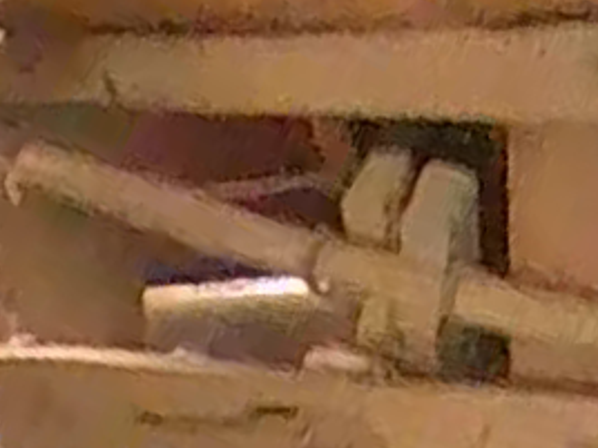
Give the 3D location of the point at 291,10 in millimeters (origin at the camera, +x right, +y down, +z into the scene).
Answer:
(-2, -59, 417)

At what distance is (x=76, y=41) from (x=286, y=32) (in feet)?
0.214

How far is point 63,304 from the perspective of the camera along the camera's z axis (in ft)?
1.566

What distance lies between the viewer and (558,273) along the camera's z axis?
0.417 m

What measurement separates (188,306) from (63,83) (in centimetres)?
7.6

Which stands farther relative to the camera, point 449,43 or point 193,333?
point 193,333

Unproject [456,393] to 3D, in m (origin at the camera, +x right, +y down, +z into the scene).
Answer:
(0.045, 0.049, 0.431)

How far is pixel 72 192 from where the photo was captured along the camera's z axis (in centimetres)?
46.3

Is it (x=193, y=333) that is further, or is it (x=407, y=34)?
(x=193, y=333)

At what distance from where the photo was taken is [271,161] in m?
0.439

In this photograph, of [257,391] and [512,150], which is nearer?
[512,150]

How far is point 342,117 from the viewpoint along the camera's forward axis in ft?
1.406

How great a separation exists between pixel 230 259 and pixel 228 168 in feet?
0.091

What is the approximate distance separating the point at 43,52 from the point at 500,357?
0.162 meters

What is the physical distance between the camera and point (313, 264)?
43.9 cm

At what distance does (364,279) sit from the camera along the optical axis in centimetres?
43.3

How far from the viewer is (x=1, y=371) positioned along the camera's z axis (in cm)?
48.8

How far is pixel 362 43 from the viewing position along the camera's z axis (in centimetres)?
41.4

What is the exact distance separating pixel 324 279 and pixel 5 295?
0.109 m

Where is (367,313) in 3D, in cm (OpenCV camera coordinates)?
(2.0, 2.6, 43.3)

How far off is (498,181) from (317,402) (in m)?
0.087
